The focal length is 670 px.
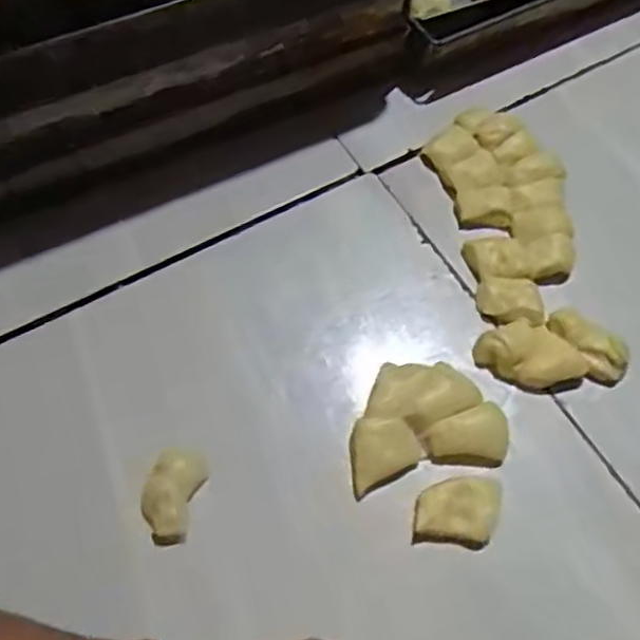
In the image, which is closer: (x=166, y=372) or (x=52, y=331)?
(x=52, y=331)

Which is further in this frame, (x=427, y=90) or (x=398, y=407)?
(x=427, y=90)

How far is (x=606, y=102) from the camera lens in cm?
64.4

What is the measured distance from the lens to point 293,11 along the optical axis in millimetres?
514

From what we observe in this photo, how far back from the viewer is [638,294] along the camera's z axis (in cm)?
67.3

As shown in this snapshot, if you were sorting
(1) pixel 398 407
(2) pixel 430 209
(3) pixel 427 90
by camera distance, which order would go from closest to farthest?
(1) pixel 398 407 → (2) pixel 430 209 → (3) pixel 427 90

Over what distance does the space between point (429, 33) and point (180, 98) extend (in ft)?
0.812

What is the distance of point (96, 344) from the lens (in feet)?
2.156

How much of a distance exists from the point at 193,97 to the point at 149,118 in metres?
0.042

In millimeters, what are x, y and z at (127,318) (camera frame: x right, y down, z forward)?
(-186, -4, 650)

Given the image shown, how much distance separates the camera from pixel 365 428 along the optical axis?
18.80 inches

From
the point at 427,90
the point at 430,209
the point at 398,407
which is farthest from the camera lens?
the point at 427,90

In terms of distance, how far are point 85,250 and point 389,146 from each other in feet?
0.956

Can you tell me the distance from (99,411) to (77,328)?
101 millimetres

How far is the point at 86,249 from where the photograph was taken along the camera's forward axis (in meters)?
0.557

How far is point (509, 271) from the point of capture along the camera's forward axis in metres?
0.549

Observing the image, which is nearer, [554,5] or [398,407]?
[398,407]

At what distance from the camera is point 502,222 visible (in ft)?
1.859

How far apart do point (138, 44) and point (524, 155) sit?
346 millimetres

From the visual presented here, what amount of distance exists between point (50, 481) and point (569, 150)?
616 mm

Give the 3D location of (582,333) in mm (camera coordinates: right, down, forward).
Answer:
(197, 8, 513)

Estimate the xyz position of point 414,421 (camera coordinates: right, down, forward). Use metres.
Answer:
(0.065, 0.068, 0.484)

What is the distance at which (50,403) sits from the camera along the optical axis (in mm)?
680
